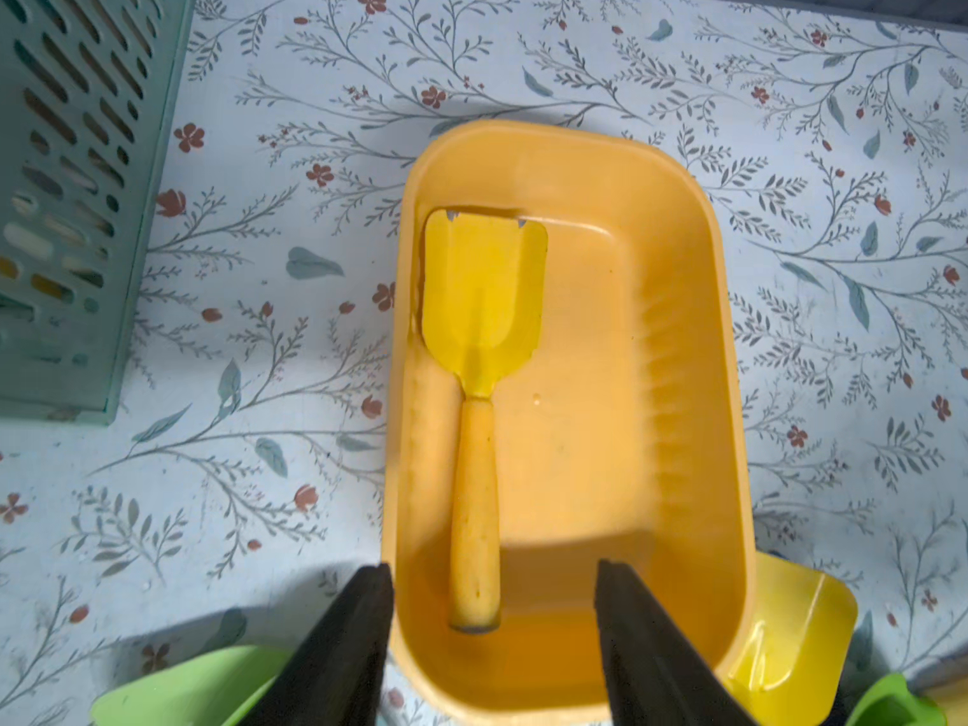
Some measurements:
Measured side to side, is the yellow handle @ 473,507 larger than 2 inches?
no

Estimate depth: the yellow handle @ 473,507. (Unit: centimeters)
The depth is 20.7 centimeters.

